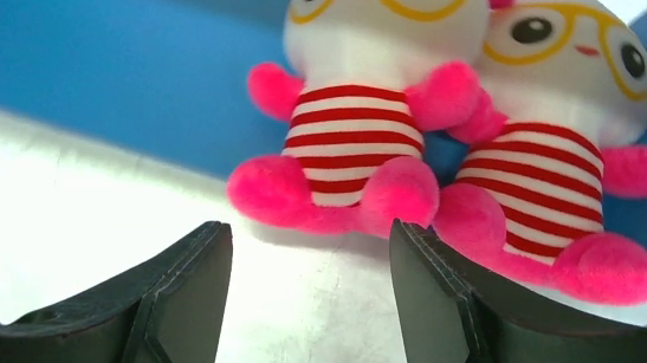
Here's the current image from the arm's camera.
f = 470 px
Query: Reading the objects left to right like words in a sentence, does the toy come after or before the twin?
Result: After
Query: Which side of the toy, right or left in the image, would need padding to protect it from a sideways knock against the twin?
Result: Left
